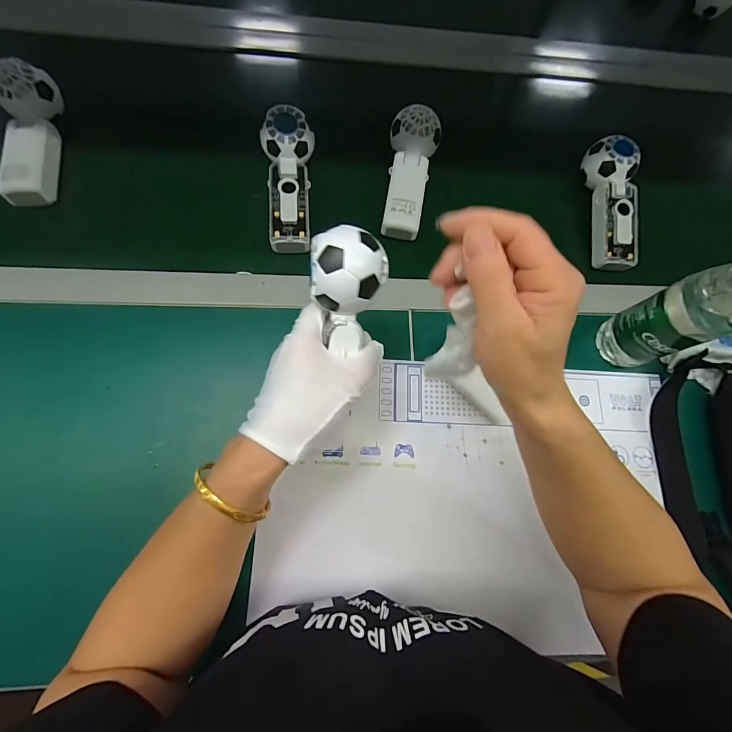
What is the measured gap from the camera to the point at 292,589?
333 mm

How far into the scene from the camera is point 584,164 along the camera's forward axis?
47.7 cm

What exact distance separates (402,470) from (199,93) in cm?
73.7

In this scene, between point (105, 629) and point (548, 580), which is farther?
point (548, 580)

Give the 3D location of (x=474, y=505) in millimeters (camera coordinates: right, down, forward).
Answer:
(111, 143, 374)

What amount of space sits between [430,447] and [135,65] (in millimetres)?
735

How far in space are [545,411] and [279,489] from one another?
0.258 m

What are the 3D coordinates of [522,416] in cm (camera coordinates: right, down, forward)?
(9.6, 3.1, 22.3)

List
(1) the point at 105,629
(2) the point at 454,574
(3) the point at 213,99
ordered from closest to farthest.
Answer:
1. (1) the point at 105,629
2. (2) the point at 454,574
3. (3) the point at 213,99

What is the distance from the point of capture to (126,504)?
53.0cm

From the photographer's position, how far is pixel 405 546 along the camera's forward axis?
0.354 m

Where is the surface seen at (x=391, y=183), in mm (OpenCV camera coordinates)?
(31, -223, 444)

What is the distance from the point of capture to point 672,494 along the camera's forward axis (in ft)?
1.270

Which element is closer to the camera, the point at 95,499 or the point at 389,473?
the point at 389,473

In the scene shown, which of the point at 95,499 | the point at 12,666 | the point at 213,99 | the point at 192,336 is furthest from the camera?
the point at 192,336

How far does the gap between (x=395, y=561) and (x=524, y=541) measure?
0.436 ft

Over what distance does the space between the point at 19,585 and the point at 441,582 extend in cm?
46.0

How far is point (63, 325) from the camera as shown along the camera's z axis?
0.662 meters

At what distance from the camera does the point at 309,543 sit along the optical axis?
1.145 ft

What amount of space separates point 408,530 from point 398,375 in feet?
0.518

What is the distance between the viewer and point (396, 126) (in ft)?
1.482

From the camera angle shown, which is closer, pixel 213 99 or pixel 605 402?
pixel 605 402

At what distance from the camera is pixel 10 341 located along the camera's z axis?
0.587 metres
